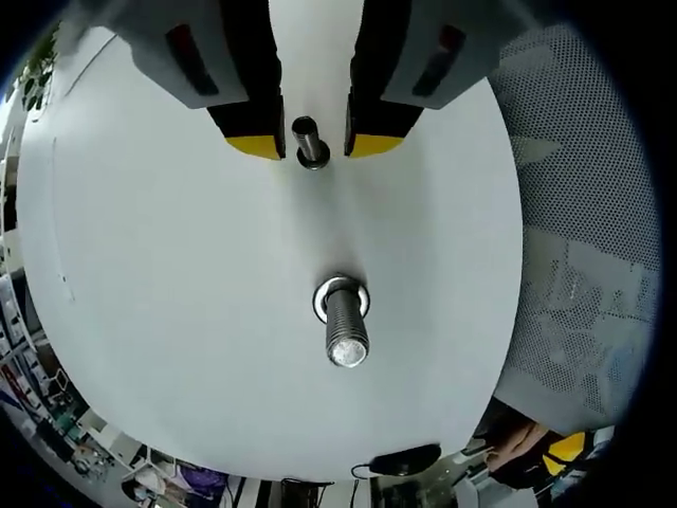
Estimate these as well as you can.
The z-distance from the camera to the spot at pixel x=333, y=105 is 123 mm.
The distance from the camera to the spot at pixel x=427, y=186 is 135 mm.
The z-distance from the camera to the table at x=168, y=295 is 159 mm.
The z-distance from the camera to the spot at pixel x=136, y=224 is 144 mm.
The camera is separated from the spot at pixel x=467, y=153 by 127 mm.
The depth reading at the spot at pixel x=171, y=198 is 139 mm.
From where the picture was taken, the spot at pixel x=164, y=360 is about 180 mm away.
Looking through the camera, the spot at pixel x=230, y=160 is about 133 mm away.
